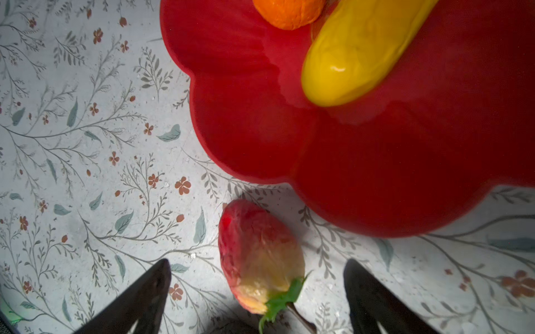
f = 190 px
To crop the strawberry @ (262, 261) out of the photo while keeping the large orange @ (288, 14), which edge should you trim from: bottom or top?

bottom

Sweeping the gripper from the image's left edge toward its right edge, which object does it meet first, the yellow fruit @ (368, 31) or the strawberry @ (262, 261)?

the strawberry

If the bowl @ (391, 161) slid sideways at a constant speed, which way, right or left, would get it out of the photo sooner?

right

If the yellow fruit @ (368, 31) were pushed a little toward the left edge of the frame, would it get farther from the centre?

no

